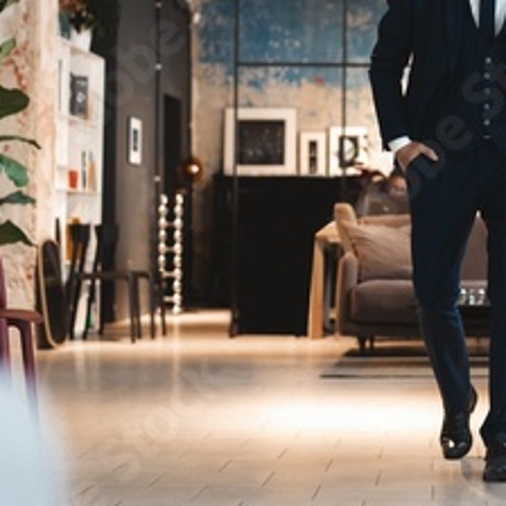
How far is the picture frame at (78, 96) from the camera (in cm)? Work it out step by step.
Opposite edges: (79, 75), (78, 117)
Physical span: about 33.2 cm
Span in pixels = sqrt((79 - 78)^2 + (117 - 75)^2) = 42 px
Focal length: about 1610 px
Distance = focal length * physical span / span in pixels = 1610 * 33.2 / 42 = 1272.7 cm
